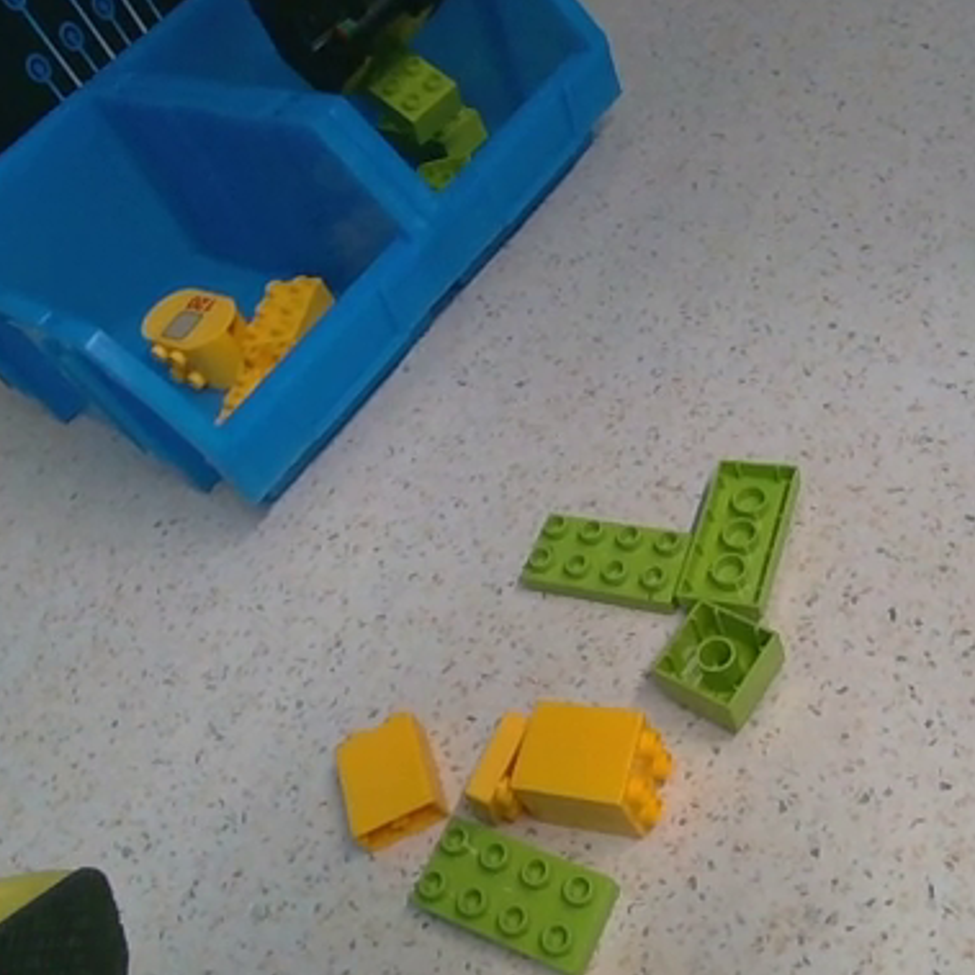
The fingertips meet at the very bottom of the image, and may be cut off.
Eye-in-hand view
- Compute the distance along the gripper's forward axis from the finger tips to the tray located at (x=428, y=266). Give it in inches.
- The tray located at (x=428, y=266): 16.6 inches.
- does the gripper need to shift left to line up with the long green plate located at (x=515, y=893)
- yes
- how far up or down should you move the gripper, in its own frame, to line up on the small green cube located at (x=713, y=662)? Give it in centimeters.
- For the arm to point straight at the small green cube located at (x=713, y=662), its up/down shift in the tool frame is 11.5 centimeters down.
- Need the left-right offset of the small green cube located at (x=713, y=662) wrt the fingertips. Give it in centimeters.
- Probably 3.9 centimeters right.
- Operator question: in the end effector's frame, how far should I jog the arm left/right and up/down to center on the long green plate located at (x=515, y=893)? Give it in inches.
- The gripper should go 1.0 inches left and 6.6 inches down.
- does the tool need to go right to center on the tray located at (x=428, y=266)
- no
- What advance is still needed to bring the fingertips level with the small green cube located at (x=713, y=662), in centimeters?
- About 22.5 centimeters, forward only.
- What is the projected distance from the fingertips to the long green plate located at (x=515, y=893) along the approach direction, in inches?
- Approximately 6.7 inches.
